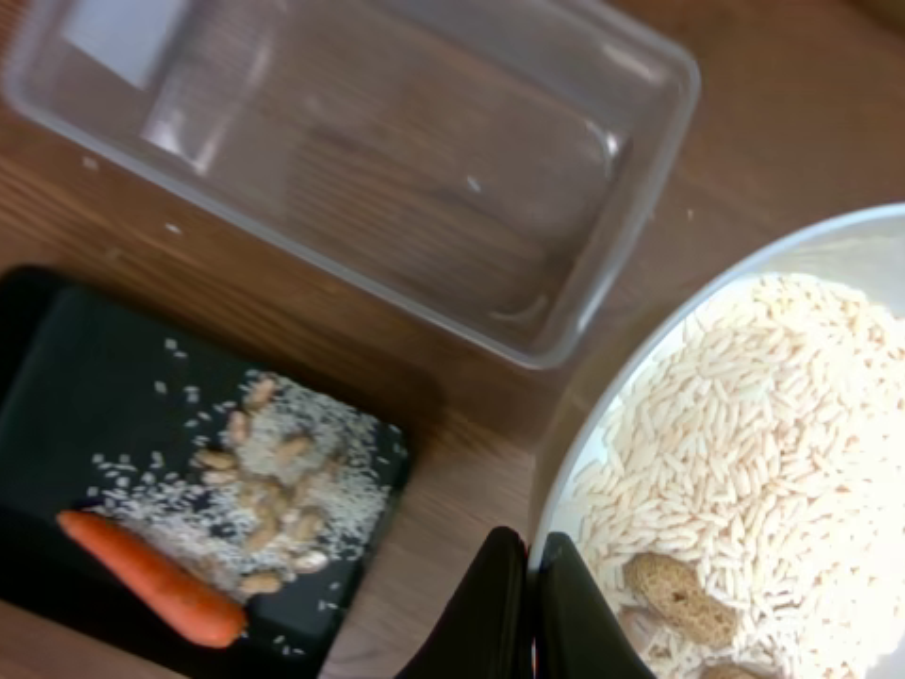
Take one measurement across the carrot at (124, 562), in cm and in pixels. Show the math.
True size ~ 13.8 cm
Edges: (56, 517), (235, 636)
Size in pixels = sqrt((235 - 56)**2 + (636 - 517)**2) = 215 px
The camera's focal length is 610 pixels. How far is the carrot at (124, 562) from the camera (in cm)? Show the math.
Depth = focal length * true size / size in pixels = 610 * 13.8 / 215 = 39.2 cm
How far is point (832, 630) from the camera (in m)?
0.131
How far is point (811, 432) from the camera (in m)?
0.130
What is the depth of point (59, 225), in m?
0.397
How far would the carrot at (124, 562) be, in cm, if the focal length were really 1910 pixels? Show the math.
Depth = focal length * true size / size in pixels = 1910 * 13.8 / 215 = 122.6 cm
